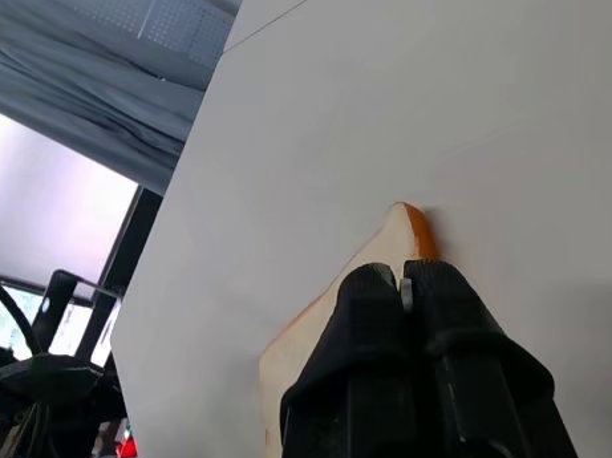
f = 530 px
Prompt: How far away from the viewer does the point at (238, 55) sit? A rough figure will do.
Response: 60 cm

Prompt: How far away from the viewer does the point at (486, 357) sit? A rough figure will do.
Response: 6 cm

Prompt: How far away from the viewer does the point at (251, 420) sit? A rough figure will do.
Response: 27 cm

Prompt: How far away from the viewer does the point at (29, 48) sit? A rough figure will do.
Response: 129 cm

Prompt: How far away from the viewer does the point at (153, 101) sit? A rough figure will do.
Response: 135 cm

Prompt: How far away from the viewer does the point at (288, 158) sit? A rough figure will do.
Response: 35 cm

